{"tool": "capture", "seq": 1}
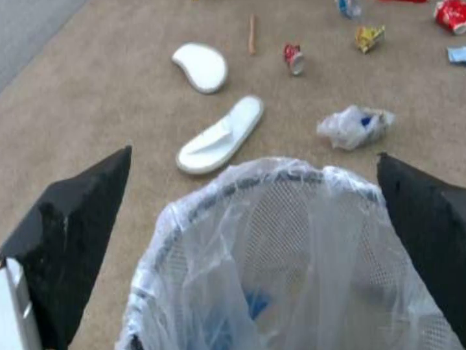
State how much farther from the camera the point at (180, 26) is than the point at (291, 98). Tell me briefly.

Around 36.5 cm deeper.

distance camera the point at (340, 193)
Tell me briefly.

Roughly 27.6 cm from the viewpoint.

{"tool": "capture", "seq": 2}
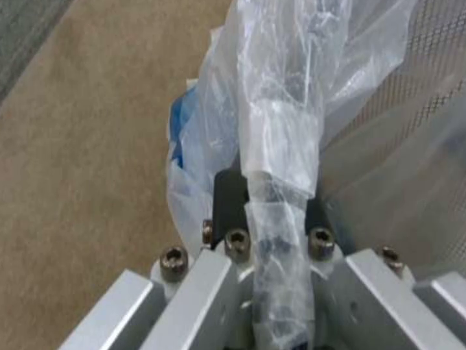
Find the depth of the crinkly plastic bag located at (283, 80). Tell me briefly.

Somewhere near 11.6 cm.

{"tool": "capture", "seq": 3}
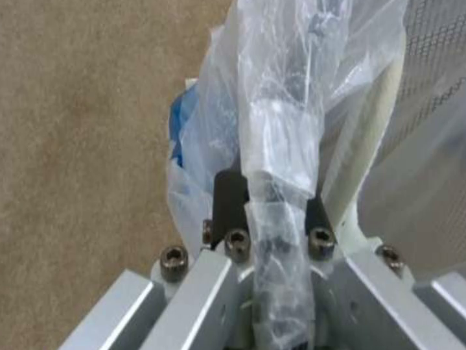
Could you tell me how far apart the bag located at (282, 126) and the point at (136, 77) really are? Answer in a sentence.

That's roughly 38.5 cm.

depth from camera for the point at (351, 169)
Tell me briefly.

Approximately 14.8 cm.

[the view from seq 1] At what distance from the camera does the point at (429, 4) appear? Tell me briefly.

112.1 cm from the camera.

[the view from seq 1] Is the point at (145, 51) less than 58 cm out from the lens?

Nope.

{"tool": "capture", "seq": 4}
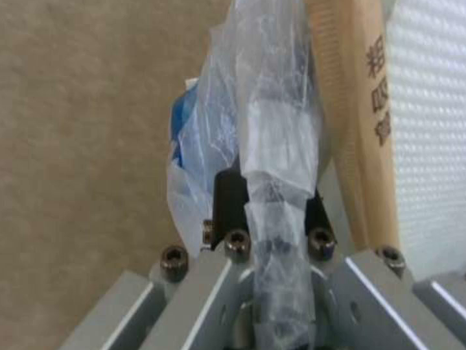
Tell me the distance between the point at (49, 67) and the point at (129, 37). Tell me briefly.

10.2 cm or so.

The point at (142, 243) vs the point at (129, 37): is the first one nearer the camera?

Yep.

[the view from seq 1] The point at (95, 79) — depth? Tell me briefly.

100.3 cm, roughly.

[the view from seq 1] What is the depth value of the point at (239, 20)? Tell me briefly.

118.9 cm or so.

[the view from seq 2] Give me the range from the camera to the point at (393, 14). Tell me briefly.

13.6 cm from the camera.

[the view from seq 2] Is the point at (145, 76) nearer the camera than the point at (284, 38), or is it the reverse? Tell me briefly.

Closer: the point at (284, 38)

